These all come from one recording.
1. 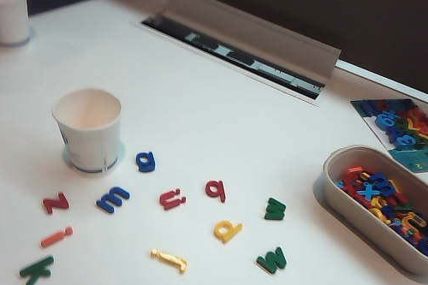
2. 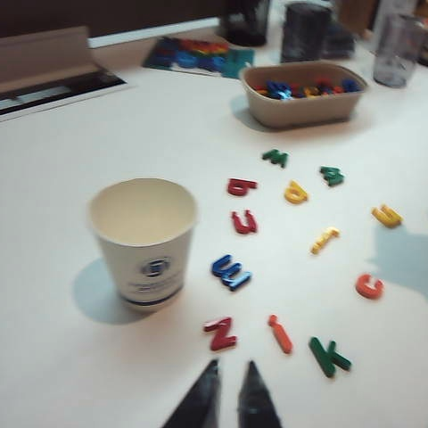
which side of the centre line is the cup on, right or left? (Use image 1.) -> Left
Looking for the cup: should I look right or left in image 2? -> Left
